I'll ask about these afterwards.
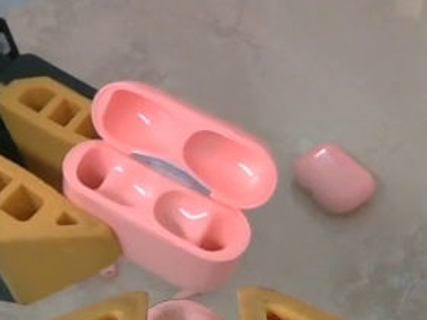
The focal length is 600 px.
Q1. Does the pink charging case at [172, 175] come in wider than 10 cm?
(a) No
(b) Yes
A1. a

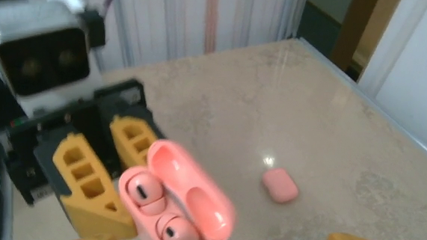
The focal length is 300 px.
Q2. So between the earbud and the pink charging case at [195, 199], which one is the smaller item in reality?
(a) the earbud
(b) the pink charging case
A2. a

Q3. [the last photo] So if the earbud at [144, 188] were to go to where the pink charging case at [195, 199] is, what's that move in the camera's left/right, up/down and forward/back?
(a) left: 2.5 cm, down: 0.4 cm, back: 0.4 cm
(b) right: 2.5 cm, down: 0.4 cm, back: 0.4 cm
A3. b

